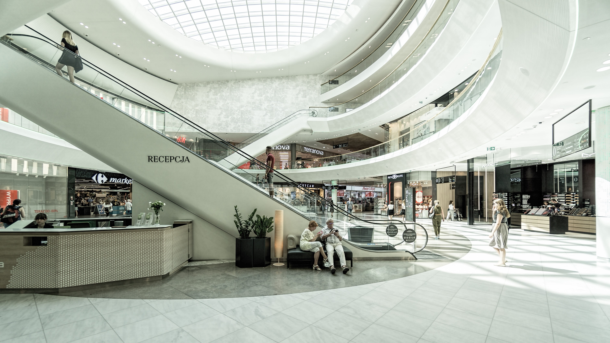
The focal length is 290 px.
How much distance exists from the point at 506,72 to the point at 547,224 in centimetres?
1080

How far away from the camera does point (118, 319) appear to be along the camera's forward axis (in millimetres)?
3760

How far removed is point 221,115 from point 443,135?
20.4m

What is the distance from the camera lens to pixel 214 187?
730cm

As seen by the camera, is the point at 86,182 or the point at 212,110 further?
the point at 212,110

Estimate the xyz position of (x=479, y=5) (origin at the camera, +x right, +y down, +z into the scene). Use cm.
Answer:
(577, -549, 958)

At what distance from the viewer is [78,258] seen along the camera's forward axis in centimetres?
496

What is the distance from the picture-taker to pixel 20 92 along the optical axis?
6281 millimetres

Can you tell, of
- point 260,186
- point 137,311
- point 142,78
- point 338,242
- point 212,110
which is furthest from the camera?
point 212,110

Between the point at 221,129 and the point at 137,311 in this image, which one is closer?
the point at 137,311

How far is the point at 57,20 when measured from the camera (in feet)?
52.5

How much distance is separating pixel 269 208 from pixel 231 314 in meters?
3.70

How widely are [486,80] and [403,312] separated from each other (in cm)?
692

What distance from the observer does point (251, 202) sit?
7.47 meters

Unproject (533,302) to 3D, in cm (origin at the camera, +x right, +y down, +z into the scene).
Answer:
(350, 202, 444)

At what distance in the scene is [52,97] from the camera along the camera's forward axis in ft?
21.2

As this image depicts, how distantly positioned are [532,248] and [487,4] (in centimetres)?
797

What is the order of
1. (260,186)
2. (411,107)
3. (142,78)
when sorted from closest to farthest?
(260,186)
(411,107)
(142,78)

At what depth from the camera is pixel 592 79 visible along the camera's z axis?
561 centimetres

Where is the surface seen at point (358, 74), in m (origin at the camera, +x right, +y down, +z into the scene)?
(4.61, -8.29, 24.84)

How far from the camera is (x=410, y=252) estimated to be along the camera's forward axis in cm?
778

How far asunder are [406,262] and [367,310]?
3638 mm

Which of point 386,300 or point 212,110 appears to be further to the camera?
point 212,110
